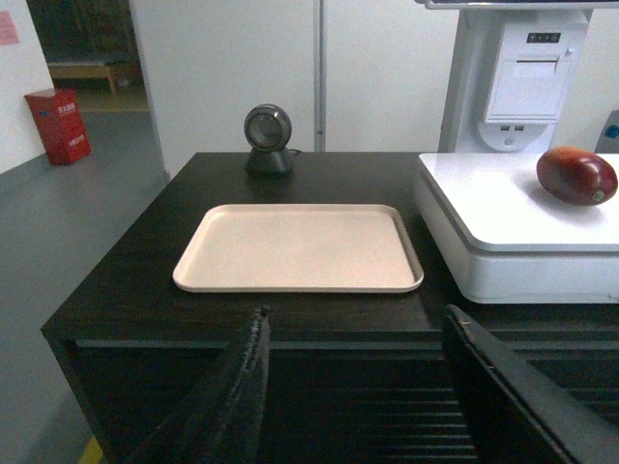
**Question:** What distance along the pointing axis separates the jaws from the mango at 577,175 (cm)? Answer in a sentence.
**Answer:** Moving straight along its axis, the tool tip reaches the level of the mango at 577,175 after 32.0 centimeters.

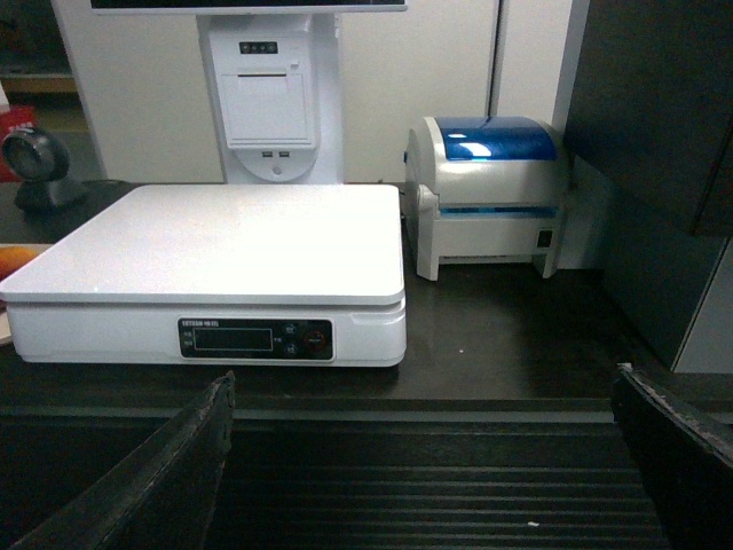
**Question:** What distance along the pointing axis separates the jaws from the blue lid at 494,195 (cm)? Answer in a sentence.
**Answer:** Moving straight along its axis, the tool tip reaches the level of the blue lid at 494,195 after 42.0 centimeters.

